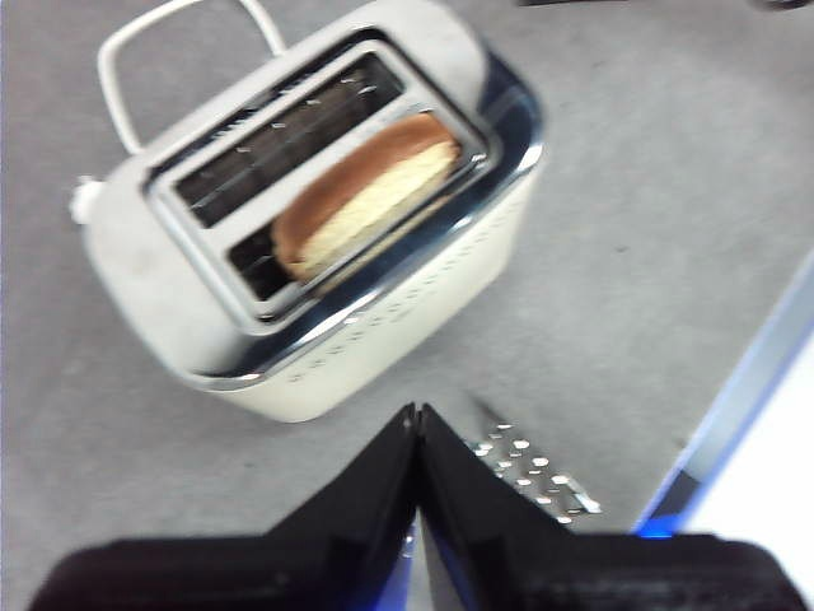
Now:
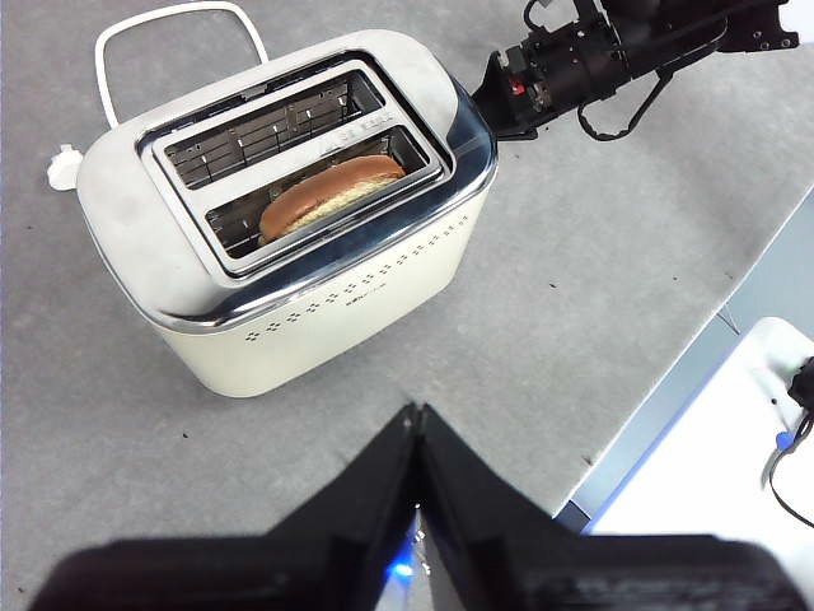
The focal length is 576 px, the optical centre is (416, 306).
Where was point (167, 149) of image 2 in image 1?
[175, 185]
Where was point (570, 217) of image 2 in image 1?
[633, 167]
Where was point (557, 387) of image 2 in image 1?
[640, 366]
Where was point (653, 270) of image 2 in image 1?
[737, 215]
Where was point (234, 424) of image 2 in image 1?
[298, 447]
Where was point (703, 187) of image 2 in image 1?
[788, 107]
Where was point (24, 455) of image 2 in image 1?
[98, 503]
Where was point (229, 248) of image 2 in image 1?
[256, 286]
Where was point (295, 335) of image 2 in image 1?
[342, 362]
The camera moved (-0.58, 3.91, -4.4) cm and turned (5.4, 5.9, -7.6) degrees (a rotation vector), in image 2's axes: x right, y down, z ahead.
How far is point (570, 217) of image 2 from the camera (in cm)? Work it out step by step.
Match in image 1: (633, 167)
Lens distortion: small
Corrected for the turn = (633, 167) rotated by (-5.4, -5.9, 7.6) degrees = (577, 251)
Shift in y = 251 - 217 = 34 px
Pixels from centre = 251 - 306 = -55 px
Depth = (focal length * move down - pixels from centre * move ahead) / shift = (576 * 3.91 - (-55) * (-4.4)) / 34 = (2252.16 - 242) / 34 = 2010.16 / 34 = 59.1 cm
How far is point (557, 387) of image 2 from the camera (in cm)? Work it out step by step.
Match in image 1: (640, 366)
Lens distortion: small
Corrected for the turn = (640, 366) rotated by (-5.4, -5.9, 7.6) degrees = (564, 443)
Shift in y = 443 - 387 = 56 px
Pixels from centre = 443 - 306 = 137 px
Depth = (focal length * move down - pixels from centre * move ahead) / shift = (576 * 3.91 - 137 * (-4.4)) / 56 = (2252.16 - (-602.8)) / 56 = 2854.96 / 56 = 51.0 cm
